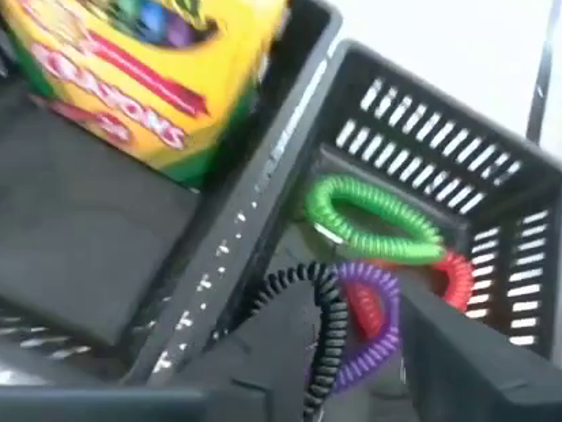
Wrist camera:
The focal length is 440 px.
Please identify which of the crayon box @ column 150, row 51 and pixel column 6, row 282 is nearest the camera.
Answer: The crayon box @ column 150, row 51 is nearer the lens.
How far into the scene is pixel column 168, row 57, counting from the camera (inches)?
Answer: Approximately 4.9 inches.
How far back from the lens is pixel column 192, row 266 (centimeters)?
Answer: 11.6 centimeters from the camera.
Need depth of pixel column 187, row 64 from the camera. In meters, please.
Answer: About 0.123 meters from the camera.
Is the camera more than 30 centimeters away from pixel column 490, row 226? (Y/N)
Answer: N.
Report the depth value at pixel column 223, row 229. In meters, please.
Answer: Somewhere near 0.122 meters.
